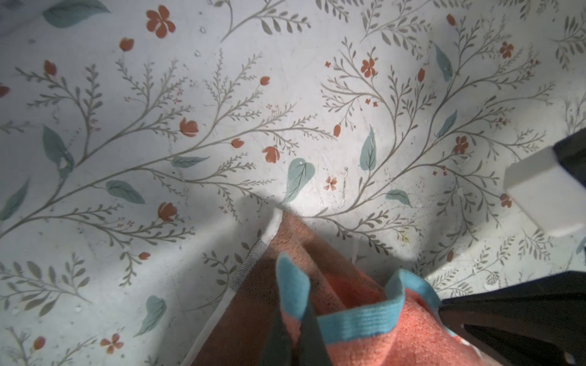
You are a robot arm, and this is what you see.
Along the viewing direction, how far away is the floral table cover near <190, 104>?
Looking through the camera, the floral table cover near <190, 104> is about 13.3cm away.
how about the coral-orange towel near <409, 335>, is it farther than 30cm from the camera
no
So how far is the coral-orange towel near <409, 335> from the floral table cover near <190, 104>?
The coral-orange towel near <409, 335> and the floral table cover near <190, 104> are 21.2cm apart.
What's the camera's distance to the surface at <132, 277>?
The depth of the surface at <132, 277> is 13.3cm.
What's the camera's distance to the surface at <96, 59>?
The camera sees the surface at <96, 59> at a depth of 12.0cm.
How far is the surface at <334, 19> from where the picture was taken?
The surface at <334, 19> sits 14.8cm from the camera.
